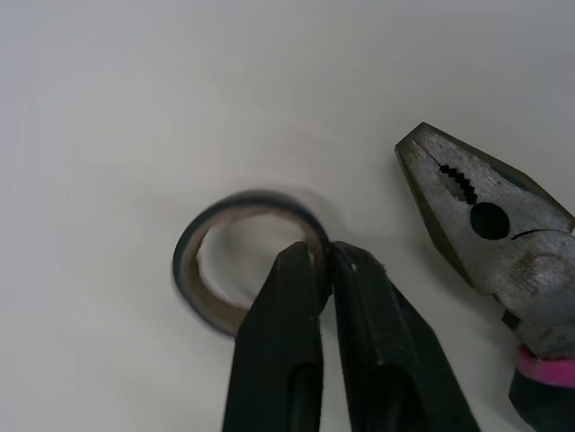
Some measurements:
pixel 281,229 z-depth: 0.104 meters
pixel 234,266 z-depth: 0.107 meters
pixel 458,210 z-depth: 0.085 meters
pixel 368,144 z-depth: 0.097 meters
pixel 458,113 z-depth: 0.090 meters
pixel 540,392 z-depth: 0.083 meters
